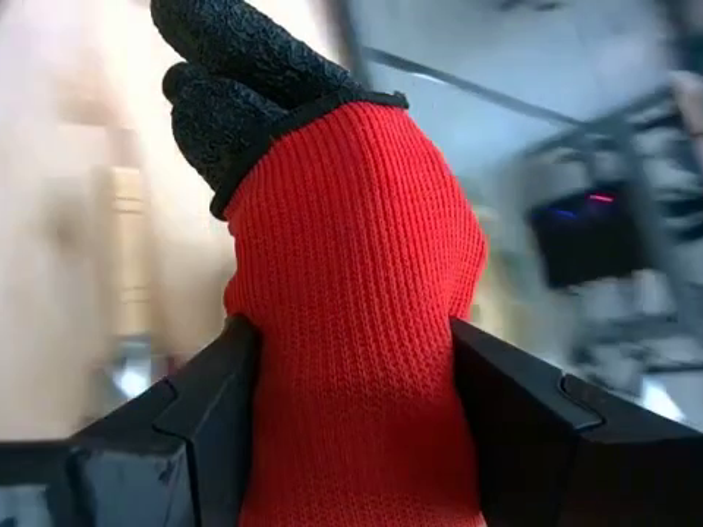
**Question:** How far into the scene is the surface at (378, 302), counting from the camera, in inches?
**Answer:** Its depth is about 3.4 inches.

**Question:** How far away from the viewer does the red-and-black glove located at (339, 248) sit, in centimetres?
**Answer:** Roughly 9.0 centimetres from the viewpoint.

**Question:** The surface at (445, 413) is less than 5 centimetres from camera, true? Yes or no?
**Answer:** No.

